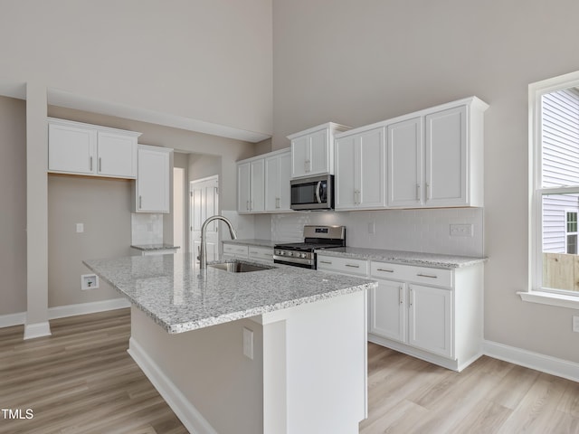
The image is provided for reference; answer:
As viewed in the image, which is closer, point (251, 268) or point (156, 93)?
point (251, 268)

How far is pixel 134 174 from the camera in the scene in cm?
438

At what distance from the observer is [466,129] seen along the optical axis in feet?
8.90

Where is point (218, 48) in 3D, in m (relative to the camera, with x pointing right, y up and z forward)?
(-1.03, 2.45, 4.85)

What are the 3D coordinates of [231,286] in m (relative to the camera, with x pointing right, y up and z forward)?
(-0.28, -0.34, 1.62)

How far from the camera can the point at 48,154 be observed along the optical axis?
3.72 metres

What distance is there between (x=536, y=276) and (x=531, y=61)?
1.74m

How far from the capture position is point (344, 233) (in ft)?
13.9

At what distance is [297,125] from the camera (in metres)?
5.04

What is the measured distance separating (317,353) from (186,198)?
6.40 m

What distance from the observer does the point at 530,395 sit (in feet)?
7.39

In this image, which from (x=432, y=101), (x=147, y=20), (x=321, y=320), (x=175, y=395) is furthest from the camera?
(x=147, y=20)

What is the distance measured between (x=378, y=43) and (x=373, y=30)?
0.21m

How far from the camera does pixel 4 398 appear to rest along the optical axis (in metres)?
2.25

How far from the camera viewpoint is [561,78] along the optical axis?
2580 mm

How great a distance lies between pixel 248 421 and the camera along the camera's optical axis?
57.8 inches

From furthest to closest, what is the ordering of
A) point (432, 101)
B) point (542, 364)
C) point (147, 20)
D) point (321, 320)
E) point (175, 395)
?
point (147, 20) → point (432, 101) → point (542, 364) → point (175, 395) → point (321, 320)

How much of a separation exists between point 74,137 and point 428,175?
3885mm

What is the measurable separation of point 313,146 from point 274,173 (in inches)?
39.9

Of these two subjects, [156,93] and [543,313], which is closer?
[543,313]

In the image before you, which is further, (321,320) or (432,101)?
(432,101)

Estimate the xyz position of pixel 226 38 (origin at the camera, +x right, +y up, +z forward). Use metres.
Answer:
(-0.93, 2.64, 4.95)

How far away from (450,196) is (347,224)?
156 centimetres
